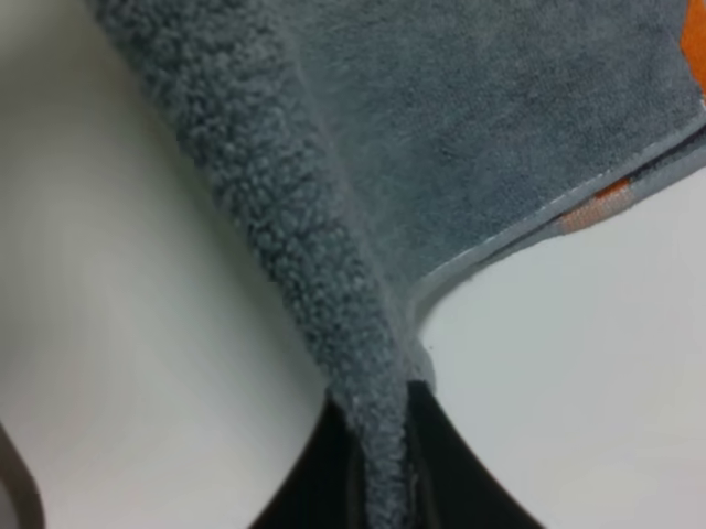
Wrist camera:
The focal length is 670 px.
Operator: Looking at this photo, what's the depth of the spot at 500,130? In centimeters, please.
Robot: The camera is 24.2 centimeters from the spot at 500,130.
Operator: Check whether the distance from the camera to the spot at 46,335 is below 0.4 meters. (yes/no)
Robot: yes
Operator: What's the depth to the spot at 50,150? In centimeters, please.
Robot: Around 24.2 centimeters.
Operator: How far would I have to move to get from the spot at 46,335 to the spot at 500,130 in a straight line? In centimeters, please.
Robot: Estimated: 17.9 centimeters.
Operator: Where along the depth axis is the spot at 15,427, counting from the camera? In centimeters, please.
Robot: 24.4 centimeters.
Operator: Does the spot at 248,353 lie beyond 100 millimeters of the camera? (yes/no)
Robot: yes
